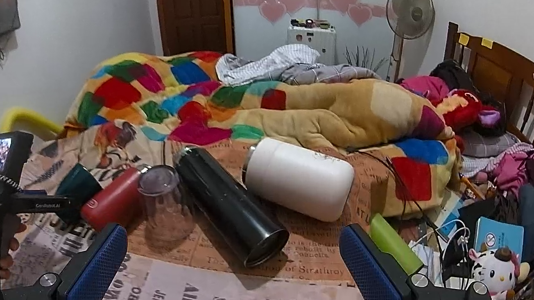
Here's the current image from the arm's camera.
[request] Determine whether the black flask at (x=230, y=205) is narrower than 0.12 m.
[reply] yes
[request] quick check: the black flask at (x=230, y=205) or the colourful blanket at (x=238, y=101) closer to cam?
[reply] the black flask
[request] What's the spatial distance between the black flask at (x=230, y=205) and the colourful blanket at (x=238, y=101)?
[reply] 0.570 m
